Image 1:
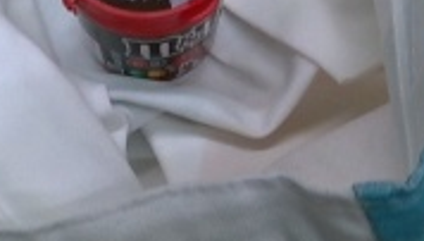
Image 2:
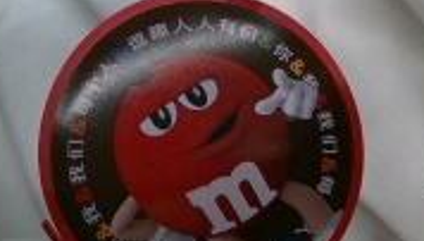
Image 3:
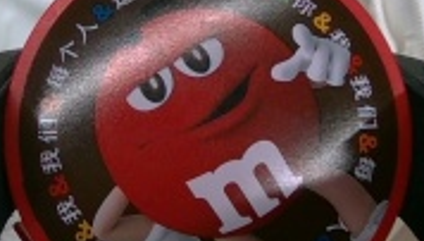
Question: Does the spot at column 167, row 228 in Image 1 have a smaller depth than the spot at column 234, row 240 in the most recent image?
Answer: Nope

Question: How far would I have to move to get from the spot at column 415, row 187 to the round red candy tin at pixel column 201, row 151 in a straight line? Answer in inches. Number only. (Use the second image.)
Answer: 3.5

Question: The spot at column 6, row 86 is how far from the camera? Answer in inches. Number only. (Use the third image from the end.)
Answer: 6.9

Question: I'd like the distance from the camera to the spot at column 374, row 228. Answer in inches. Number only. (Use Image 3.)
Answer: 3.3

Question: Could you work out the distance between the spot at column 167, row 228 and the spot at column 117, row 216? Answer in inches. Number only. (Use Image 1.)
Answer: 0.5

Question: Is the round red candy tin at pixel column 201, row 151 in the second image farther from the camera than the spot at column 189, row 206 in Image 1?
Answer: Nope

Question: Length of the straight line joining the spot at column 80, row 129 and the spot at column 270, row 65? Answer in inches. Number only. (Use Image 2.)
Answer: 1.5

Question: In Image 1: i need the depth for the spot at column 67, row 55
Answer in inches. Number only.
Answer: 9.6

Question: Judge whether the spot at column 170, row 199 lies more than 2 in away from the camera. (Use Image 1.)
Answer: Yep

